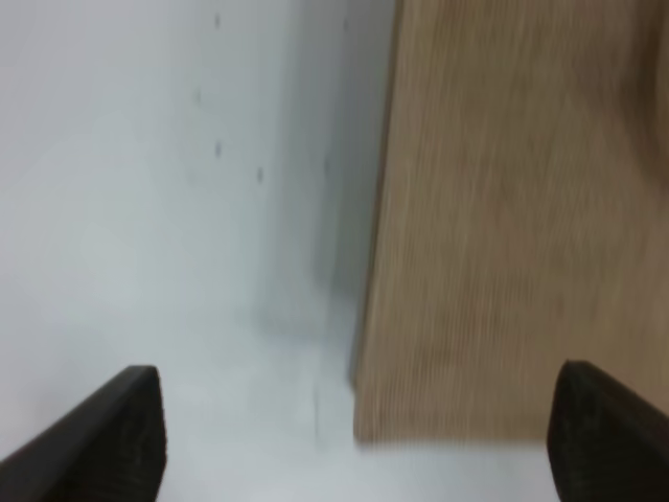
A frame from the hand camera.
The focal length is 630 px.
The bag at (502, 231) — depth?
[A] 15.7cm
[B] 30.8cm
B
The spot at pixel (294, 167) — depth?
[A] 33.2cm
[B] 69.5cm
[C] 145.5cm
A
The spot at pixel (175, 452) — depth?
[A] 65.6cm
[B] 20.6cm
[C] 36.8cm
C
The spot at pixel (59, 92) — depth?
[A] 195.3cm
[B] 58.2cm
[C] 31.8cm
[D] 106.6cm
C
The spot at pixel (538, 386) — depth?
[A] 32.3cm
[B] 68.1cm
A
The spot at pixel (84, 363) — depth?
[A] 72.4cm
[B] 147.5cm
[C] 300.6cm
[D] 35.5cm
D
